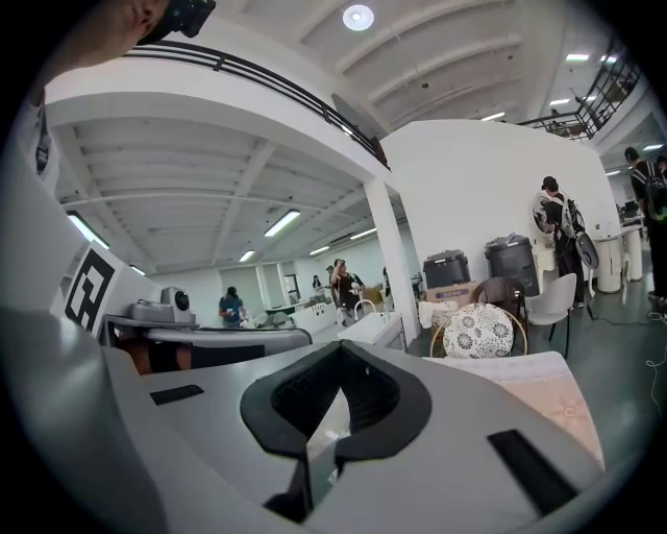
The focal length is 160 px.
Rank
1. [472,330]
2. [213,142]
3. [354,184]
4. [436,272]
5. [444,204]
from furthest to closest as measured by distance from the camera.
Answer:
[354,184]
[444,204]
[436,272]
[213,142]
[472,330]

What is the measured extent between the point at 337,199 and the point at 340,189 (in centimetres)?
35.2

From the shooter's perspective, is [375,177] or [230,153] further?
[375,177]

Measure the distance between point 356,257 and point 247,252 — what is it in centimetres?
387.6

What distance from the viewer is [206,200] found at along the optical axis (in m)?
1.708

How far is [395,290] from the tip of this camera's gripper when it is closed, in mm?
2031

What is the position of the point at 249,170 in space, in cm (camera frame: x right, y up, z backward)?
(-91.0, 97.6, -135.6)

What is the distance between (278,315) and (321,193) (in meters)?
2.856

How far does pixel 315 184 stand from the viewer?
7.239 feet

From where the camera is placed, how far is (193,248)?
9.307 feet

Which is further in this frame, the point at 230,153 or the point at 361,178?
the point at 361,178

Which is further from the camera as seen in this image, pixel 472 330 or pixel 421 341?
pixel 421 341

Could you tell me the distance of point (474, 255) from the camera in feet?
6.144

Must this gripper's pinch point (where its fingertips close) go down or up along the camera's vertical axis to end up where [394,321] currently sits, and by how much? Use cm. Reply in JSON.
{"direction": "down", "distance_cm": 55.1}

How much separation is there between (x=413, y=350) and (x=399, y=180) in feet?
8.835

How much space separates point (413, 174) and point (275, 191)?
2.272 meters

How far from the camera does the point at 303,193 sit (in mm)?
2372

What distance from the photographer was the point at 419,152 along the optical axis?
86.57 inches

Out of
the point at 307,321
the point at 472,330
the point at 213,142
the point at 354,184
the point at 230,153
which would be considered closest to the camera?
the point at 472,330

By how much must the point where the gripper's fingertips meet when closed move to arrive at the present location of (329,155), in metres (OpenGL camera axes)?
(-0.072, 1.140, -1.275)

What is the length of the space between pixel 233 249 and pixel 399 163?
14.434 feet

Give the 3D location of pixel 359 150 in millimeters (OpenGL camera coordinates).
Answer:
(268, 1447, -1726)

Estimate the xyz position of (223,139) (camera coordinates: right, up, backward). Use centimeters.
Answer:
(-103.3, 113.9, -100.5)

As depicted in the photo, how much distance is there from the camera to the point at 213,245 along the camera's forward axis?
10.124 ft

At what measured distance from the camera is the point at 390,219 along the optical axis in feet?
6.408

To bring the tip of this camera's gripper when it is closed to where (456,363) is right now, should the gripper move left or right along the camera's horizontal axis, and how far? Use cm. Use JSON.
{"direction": "right", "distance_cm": 48.0}

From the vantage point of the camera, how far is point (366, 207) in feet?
12.037
